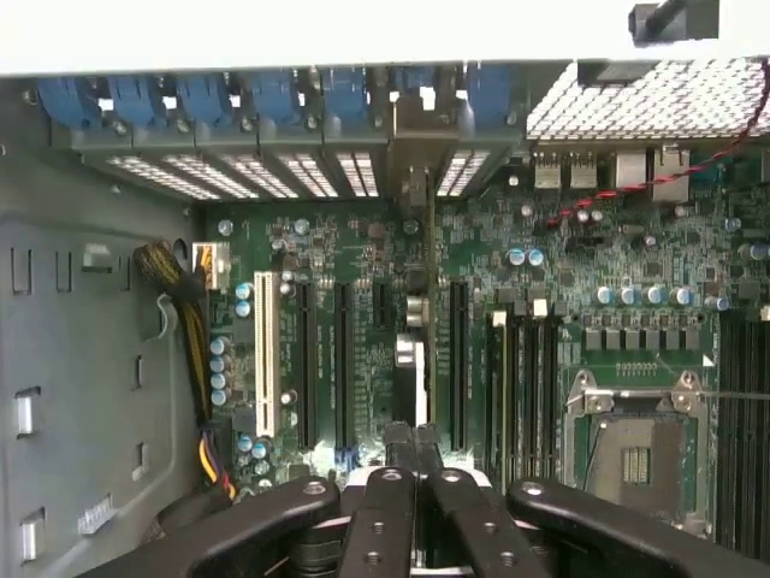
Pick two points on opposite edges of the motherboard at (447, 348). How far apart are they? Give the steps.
Actual span ≈ 27.8 cm
Edge pixels: (212, 348), (736, 348)
Apparent span = 736 - 212 = 524 px
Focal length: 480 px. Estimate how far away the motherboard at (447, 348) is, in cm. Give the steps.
Depth = focal length · actual span / apparent span = 480 · 27.8 / 524 = 25.5 cm
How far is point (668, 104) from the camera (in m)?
0.172
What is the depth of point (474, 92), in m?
0.132
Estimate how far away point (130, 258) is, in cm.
19.7
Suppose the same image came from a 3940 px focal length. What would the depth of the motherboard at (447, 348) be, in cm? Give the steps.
Depth = focal length · actual span / apparent span = 3940 · 27.8 / 524 = 209.0 cm
